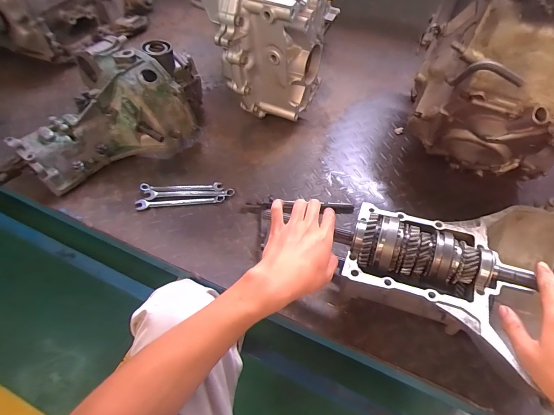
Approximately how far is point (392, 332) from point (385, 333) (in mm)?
11

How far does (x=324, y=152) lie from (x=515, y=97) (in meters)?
0.349

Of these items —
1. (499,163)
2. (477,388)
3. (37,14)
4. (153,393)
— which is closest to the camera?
(153,393)

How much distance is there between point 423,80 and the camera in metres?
0.638

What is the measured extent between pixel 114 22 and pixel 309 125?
0.704 m

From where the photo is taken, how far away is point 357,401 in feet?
3.222

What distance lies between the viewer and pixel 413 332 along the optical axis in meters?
0.477

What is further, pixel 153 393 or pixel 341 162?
pixel 341 162

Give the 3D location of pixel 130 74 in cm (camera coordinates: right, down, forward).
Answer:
(-28.8, -26.2, 63.0)

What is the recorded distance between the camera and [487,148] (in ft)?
1.865

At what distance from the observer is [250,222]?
23.73 inches

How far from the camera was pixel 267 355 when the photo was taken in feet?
3.210

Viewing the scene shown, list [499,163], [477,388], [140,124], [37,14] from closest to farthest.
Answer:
[477,388] → [499,163] → [140,124] → [37,14]

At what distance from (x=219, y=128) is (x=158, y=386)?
0.566m

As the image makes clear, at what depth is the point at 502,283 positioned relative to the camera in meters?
0.400

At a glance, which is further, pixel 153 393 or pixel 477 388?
pixel 477 388

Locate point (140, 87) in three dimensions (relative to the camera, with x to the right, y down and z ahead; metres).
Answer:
(-0.275, -0.243, 0.646)

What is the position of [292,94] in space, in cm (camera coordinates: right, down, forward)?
(3.3, -23.8, 67.3)

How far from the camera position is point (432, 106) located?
59.1 cm

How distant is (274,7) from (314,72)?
0.744 ft

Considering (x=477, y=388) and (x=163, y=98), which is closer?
(x=477, y=388)

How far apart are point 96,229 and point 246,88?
0.388 metres

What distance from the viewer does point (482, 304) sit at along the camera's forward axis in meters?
0.386
